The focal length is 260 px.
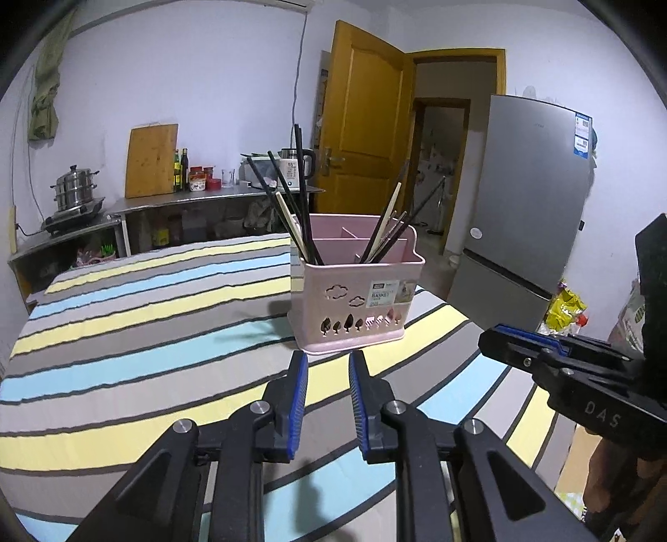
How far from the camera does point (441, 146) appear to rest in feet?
10.180

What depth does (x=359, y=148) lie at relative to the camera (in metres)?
1.529

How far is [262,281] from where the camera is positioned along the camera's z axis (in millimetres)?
428

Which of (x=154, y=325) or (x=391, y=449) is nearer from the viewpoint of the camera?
(x=391, y=449)

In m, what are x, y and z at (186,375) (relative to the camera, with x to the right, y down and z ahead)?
(-0.153, 0.090, 0.231)

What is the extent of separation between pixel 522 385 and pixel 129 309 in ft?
1.898

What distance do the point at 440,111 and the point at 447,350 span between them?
3.545m

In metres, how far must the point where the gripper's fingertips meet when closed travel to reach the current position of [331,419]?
0.116

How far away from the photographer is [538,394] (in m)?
0.238

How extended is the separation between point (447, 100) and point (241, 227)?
2.803 metres

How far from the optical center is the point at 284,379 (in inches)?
3.88

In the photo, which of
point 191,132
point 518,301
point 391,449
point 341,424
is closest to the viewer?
point 391,449

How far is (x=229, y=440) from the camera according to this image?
0.062 meters

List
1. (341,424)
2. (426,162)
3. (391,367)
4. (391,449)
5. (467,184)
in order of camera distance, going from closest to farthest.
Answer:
(391,449) < (341,424) < (391,367) < (467,184) < (426,162)

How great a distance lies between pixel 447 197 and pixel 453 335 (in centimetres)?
394.1

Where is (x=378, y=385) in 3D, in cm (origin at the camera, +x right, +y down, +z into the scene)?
(1.8, 3.6, 9.3)

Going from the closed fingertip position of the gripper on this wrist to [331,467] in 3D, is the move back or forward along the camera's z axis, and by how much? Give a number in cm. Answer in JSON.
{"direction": "forward", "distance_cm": 4.0}

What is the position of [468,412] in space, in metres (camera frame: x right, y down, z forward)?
(0.149, 0.129, 0.224)

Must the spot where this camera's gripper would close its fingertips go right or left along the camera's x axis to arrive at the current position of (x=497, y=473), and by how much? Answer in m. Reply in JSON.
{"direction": "right", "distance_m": 0.047}

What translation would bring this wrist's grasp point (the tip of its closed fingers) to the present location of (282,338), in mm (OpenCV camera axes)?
(-59, 23, 177)

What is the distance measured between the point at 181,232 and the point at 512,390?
5.358ft

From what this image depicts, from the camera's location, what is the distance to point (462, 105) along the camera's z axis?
2095mm

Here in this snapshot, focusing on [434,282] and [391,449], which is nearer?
[391,449]

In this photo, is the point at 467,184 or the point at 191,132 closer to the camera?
the point at 191,132

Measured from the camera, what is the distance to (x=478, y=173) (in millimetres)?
2273

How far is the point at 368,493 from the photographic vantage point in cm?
15.1

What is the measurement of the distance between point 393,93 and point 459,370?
197.4cm
